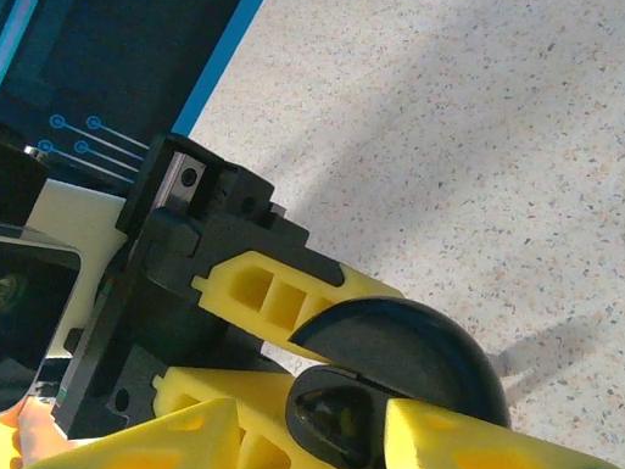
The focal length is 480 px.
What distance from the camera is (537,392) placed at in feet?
0.790

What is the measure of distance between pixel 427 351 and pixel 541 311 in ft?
0.633

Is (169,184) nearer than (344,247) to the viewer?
Yes

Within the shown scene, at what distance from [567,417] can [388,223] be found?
0.164 m

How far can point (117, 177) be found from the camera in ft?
2.202

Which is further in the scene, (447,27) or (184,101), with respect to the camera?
(184,101)

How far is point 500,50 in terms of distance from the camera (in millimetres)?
322

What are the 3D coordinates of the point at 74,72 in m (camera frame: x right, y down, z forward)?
(-0.295, -0.201, 0.587)

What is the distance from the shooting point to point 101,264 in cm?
14.3

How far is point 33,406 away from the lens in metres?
0.701

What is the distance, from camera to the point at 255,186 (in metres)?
0.162

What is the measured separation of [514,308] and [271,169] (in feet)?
0.894

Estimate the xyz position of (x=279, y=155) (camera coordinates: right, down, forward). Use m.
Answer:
(-0.032, -0.076, 0.462)

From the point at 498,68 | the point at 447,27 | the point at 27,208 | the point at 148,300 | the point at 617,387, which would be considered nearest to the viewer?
the point at 27,208

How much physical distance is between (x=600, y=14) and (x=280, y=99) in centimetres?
29.0

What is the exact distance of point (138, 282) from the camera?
13.4 cm

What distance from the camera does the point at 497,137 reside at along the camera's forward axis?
30.3cm

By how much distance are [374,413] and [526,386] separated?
7.14 inches

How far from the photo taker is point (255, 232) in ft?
0.403

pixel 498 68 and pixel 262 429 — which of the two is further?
pixel 498 68

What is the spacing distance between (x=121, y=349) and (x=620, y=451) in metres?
0.216

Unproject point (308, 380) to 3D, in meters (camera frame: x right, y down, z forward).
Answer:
(-0.001, 0.034, 0.109)

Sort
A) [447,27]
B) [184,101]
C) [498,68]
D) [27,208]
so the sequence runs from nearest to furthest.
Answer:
[27,208], [498,68], [447,27], [184,101]
